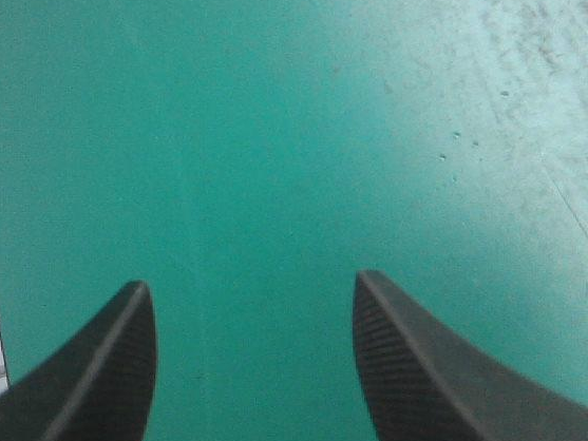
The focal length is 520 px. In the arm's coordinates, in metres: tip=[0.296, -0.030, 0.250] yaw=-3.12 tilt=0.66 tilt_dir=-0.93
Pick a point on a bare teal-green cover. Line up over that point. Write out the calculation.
Bare teal-green cover: at (230, 109)
Going straight down, the gripper lands at: (387, 279)
Offset right in the image ≈ -0.089 m
Offset up in the image ≈ 0.108 m
Image right, in the arm's axes = (cos(yaw), sin(yaw)) = (cos(-3.12), sin(-3.12)) = (-1.000, -0.022)
Image up, in the arm's axes = (-sin(yaw), cos(yaw)) = (0.022, -1.000)
Move = offset right · image right + offset up · image up = -0.089 · (-1.000, -0.022) + 0.108 · (0.022, -1.000) = (0.091, -0.106) m
Target = tip + move = (0.296, -0.030) + (0.091, -0.106) = (0.387, -0.136) m
Distance to move = √(0.091² + (-0.106)²) = 0.140 m
Lined up already (within 0.02 m)? 0.140 ≥ 0.02, so no
